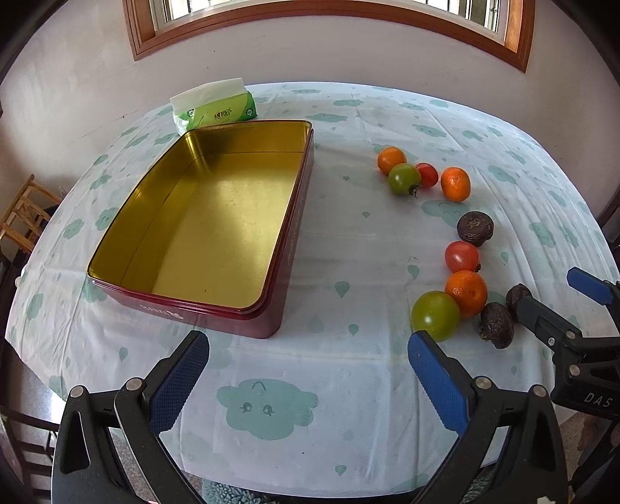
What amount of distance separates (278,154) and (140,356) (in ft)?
0.901

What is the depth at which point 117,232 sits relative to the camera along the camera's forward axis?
174mm

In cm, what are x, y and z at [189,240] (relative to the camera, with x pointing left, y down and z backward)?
(11.8, -2.2, -21.5)

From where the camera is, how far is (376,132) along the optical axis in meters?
0.323

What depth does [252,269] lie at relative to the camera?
0.196 metres

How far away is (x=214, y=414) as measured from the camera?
133 mm

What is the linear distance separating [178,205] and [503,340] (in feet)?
1.132

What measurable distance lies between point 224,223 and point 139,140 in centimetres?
42.0

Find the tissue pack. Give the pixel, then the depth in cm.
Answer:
(217, 107), 30.9 cm

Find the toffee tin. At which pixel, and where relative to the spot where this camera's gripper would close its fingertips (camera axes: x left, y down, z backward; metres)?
(217, 217), offset (0.093, -0.082, -0.100)

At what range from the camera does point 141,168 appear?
311 millimetres

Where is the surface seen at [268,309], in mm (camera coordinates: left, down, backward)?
(23, 26, -133)

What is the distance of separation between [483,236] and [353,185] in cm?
14.9

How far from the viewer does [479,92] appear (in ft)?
1.783

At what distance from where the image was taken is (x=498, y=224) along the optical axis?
0.219 m

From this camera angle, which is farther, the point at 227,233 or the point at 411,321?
the point at 227,233

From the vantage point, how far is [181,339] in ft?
0.533

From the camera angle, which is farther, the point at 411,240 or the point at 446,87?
the point at 446,87
